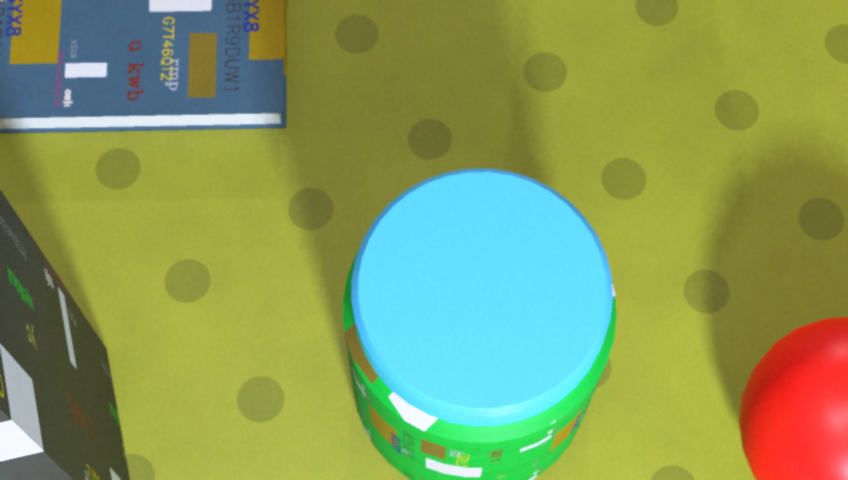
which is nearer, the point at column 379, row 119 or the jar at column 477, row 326 The jar at column 477, row 326.
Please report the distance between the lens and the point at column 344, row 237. 22.4 inches.
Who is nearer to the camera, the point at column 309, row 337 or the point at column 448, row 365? The point at column 448, row 365.
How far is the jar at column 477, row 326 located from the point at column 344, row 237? 5.3 inches.
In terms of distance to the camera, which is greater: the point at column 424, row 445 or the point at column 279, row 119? The point at column 279, row 119.
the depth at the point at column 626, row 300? 22.1 inches.
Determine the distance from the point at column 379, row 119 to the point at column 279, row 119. 1.5 inches.
